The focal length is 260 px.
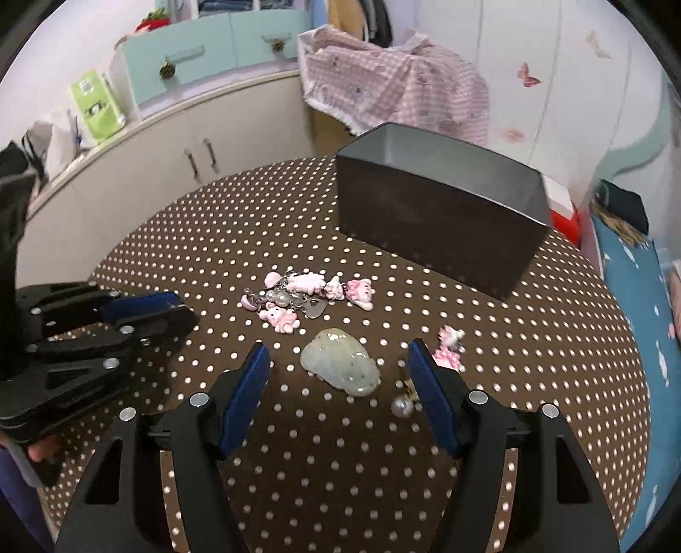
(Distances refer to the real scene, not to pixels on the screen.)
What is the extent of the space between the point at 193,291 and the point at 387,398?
0.151 m

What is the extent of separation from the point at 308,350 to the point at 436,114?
0.890 metres

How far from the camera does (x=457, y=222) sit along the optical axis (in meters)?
0.140

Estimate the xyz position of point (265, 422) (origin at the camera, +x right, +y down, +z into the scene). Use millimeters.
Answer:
(-36, 71, 119)

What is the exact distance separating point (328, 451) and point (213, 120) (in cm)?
85.8

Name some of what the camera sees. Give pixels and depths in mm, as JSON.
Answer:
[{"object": "jade stone", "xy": [341, 368], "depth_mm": 129}]

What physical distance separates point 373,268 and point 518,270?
0.098m

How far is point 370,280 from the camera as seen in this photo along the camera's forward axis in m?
0.175

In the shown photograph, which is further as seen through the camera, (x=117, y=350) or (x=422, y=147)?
(x=422, y=147)

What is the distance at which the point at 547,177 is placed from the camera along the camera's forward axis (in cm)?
97.1

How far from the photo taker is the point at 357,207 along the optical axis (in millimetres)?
178

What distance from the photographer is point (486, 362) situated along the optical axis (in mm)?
132

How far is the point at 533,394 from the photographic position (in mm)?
114

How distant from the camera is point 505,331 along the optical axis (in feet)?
0.470

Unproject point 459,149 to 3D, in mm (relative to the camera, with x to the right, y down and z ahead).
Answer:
(105, -113, 184)

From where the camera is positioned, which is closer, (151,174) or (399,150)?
(399,150)

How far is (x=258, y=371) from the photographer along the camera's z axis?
0.325 ft

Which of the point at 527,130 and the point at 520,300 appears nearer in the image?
the point at 520,300
